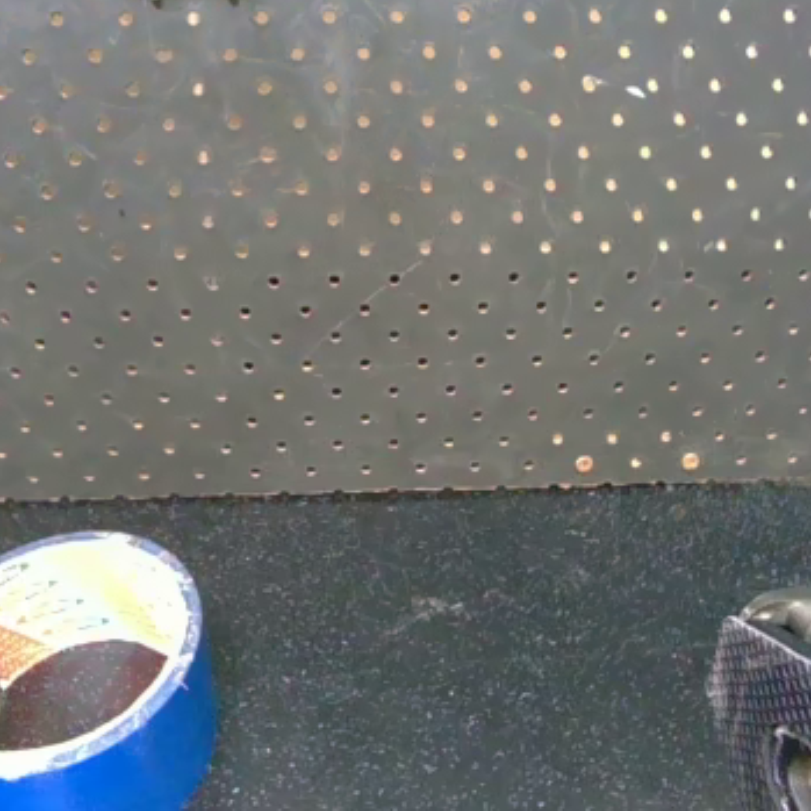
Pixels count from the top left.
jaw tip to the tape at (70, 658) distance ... 0.223 m.
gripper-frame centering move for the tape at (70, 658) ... 0.109 m to the left / 0.146 m down.
